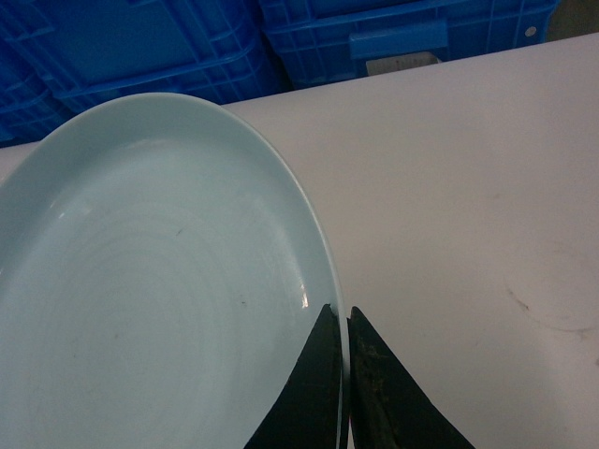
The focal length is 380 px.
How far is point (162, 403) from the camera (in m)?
0.119
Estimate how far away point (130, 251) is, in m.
0.139
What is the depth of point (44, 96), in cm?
52.2
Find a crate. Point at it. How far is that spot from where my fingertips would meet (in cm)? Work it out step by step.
Where the fingertips would meet: at (338, 318), depth ≈ 10.1 cm
Crate: at (325, 50), depth ≈ 44.3 cm
Ahead = object depth − fingertip depth = 44.3 − 10.1 = 34.2 cm
Right of the fingertips ≈ 1.5 cm
Down from the fingertips ≈ -24.1 cm
Straight-line distance = √(ahead² + right² + down²) = √(34.2² + 1.5² + (-24.1)²) = 41.9 cm
